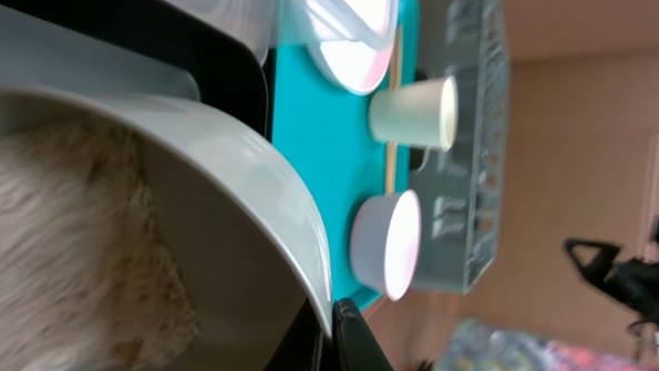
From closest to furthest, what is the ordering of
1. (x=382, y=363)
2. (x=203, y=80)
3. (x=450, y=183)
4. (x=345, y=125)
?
(x=382, y=363)
(x=203, y=80)
(x=345, y=125)
(x=450, y=183)

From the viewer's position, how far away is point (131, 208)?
0.439 ft

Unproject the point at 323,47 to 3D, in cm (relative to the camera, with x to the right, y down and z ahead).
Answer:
(-0.4, -10.8, 28.2)

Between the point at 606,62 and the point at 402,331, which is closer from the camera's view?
the point at 402,331

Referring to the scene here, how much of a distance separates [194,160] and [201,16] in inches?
4.63

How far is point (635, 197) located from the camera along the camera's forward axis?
2.946 ft

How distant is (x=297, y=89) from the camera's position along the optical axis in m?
0.280

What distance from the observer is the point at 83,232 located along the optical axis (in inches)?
5.01

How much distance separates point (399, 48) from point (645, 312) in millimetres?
411

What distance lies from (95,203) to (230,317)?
0.065 meters

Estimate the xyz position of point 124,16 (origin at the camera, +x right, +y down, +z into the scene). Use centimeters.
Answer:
(-8.0, -6.6, 13.9)

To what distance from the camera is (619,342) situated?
917 millimetres

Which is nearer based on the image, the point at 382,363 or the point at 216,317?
the point at 382,363

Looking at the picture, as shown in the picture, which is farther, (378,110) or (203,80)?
(378,110)

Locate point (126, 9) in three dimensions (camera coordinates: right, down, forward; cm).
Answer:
(-7.7, -6.7, 13.5)

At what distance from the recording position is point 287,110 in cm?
27.1

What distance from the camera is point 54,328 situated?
12.1 centimetres

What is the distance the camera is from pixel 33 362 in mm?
115

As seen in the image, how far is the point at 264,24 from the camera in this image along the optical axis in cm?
16.4

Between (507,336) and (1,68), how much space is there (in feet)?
4.020

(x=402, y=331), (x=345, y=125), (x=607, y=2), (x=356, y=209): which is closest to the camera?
(x=345, y=125)

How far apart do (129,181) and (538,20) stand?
3.000 feet

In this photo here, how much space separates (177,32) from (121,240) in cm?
9.0
